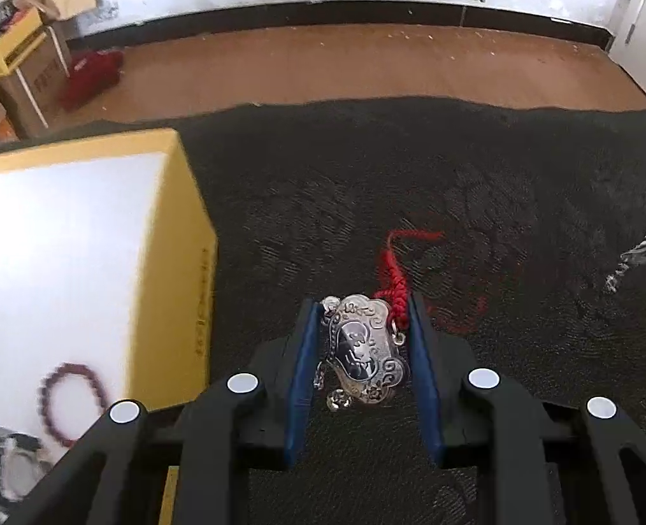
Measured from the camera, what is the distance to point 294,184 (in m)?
0.32

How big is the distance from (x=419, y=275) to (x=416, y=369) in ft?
0.62

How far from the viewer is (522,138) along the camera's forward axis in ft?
1.16

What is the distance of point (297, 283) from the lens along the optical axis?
278mm

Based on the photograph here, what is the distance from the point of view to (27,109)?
934 mm

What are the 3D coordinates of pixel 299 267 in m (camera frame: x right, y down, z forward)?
(-0.017, 0.004, 0.284)

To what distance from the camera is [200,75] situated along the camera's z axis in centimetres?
116.9

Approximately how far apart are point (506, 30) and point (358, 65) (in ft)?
2.51

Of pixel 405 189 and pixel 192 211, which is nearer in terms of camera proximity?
pixel 192 211

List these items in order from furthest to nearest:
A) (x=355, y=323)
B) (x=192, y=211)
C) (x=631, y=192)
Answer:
(x=631, y=192)
(x=192, y=211)
(x=355, y=323)

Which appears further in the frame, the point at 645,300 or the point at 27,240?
the point at 27,240

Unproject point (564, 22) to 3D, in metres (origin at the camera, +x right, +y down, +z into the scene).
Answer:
(1.080, -1.053, 1.260)

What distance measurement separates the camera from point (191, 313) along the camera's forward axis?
8.74 inches

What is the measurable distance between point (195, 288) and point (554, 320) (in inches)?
9.95

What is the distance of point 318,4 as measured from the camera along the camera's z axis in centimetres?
123.9

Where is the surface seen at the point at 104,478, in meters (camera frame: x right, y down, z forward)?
(-0.040, 0.041, 0.055)

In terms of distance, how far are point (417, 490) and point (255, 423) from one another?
17.9 centimetres

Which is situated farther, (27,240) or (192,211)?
(27,240)

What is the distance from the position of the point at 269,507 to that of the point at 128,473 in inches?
7.08

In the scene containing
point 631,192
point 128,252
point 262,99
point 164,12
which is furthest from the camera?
point 164,12

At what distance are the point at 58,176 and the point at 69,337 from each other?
0.12 m

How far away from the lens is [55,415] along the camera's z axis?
0.22 metres

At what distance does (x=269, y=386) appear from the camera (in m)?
0.09
